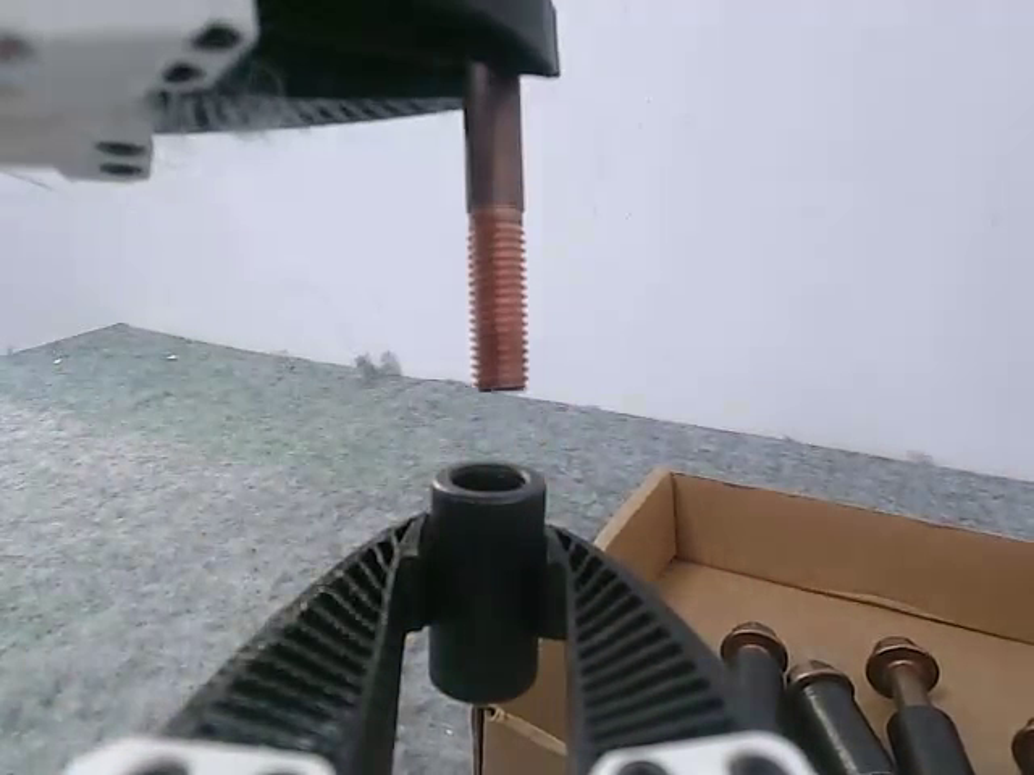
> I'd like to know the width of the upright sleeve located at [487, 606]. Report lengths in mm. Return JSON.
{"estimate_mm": 18}
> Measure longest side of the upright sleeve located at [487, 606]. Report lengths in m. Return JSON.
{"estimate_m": 0.038}
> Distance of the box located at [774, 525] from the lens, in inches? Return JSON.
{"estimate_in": 10.7}
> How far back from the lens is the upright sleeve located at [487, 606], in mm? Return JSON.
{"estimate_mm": 112}
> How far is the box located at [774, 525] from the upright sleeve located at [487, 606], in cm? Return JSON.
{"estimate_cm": 19.0}
